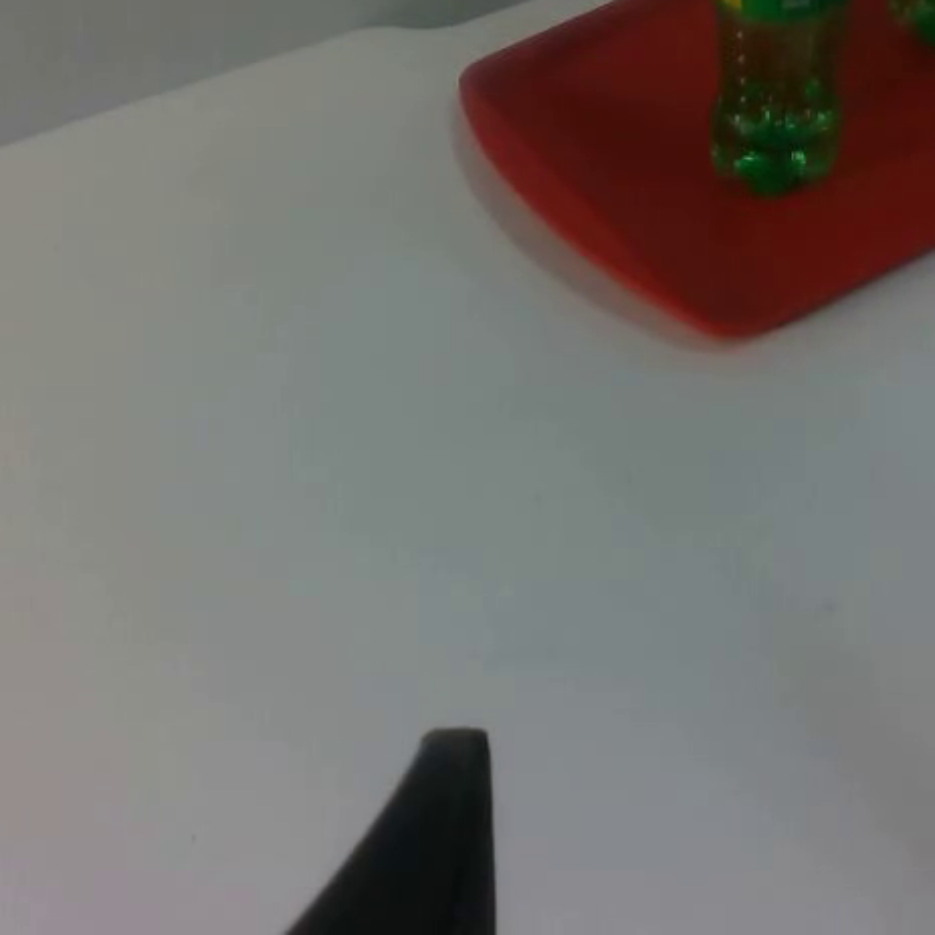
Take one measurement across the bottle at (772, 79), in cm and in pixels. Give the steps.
Physical size ≈ 5.1 cm
Edge pixels: (721, 79), (835, 79)
Size in pixels = 835 - 721 = 114 px
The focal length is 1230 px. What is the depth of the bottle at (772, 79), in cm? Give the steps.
Depth = focal length × physical size / size in pixels = 1230 × 5.1 / 114 = 55.0 cm
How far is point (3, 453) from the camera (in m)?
0.554
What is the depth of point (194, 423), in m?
0.553
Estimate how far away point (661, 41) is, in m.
0.695
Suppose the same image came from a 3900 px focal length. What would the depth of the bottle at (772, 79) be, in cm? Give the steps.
Depth = focal length × physical size / size in pixels = 3900 × 5.1 / 114 = 174.5 cm
